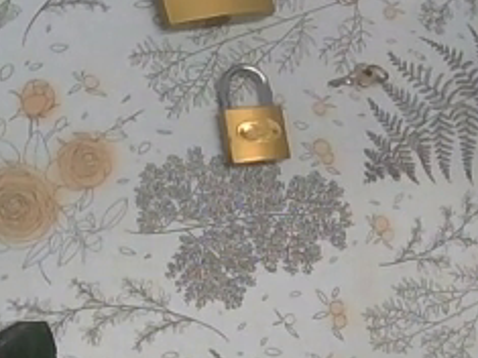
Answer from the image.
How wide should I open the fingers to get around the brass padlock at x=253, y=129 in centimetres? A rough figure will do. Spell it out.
Four centimetres.
